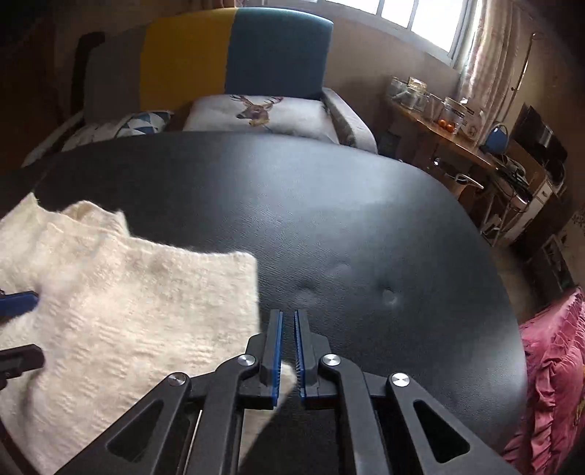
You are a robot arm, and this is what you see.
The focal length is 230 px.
Prompt: Where along the depth axis is the spot at pixel 475,200, counting from the camera?
Response: 82.0 centimetres

Prompt: dist the spot at pixel 203,380 to the spot at pixel 294,96?
Response: 91.6 centimetres

Prompt: distance from camera to the spot at pixel 146,91?
Response: 60.4 centimetres

